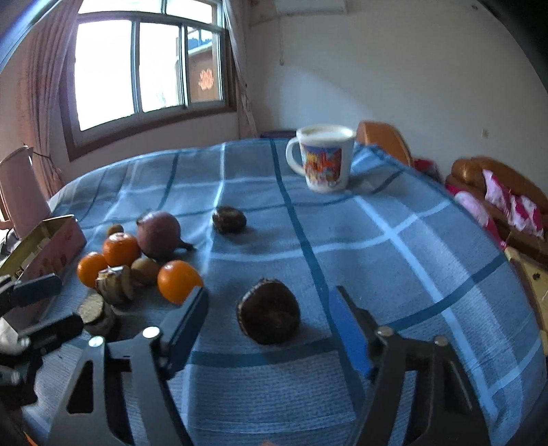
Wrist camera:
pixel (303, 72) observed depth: 183.3 centimetres
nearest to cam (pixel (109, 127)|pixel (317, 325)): pixel (317, 325)
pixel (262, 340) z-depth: 12.3 centimetres
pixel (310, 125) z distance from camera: 219.6 centimetres
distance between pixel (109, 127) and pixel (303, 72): 204.6 centimetres
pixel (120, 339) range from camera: 12.5 centimetres
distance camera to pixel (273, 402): 9.6 centimetres
